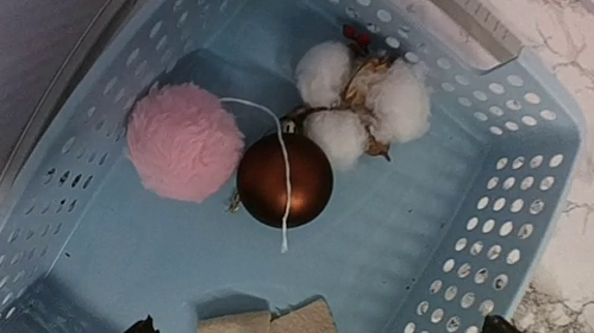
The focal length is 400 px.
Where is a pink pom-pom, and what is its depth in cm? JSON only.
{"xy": [185, 140], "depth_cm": 17.1}
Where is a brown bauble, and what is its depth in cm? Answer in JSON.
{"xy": [262, 186], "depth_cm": 18.9}
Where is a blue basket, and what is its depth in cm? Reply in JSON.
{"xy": [425, 243], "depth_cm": 24.5}
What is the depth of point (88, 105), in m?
0.138
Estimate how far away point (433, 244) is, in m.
0.246
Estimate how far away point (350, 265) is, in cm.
23.2
